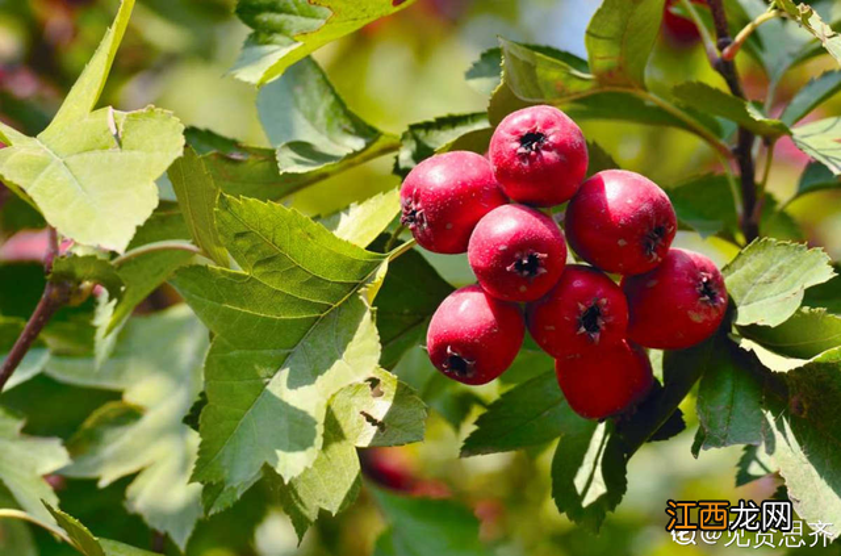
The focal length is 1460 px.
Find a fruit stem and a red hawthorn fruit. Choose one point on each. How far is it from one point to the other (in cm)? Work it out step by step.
Fruit stem: at (748, 33), depth ≈ 29.2 cm
Red hawthorn fruit: at (620, 222), depth ≈ 24.4 cm
Difference in the image plane ≈ 5.1 cm
Depth difference = 29.2 − 24.4 = 4.8 cm
Distance = √(difference in the image plane² + depth difference²) = √(5.1² + 4.8²) = 7.0 cm
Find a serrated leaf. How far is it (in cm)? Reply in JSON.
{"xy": [277, 338], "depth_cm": 25.4}
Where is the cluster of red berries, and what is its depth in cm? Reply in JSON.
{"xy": [543, 272], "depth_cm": 24.1}
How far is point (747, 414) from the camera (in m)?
0.26
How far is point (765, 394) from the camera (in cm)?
25.8
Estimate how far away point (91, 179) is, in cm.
23.3
